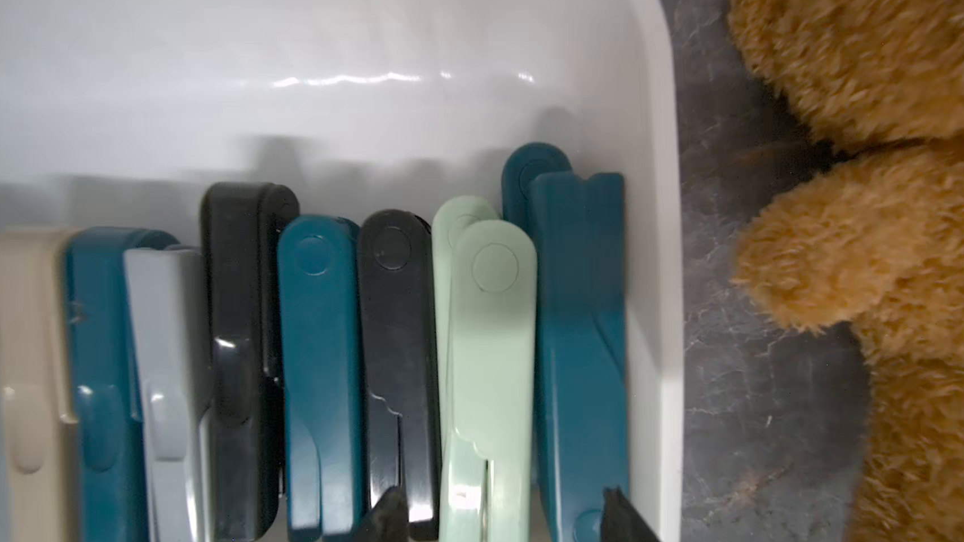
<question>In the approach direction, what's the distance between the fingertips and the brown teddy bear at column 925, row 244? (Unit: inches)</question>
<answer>2.7 inches</answer>
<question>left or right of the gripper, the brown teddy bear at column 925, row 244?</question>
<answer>right</answer>
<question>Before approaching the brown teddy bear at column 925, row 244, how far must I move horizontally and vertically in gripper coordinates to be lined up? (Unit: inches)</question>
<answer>right: 6.0 inches, up: 1.6 inches</answer>
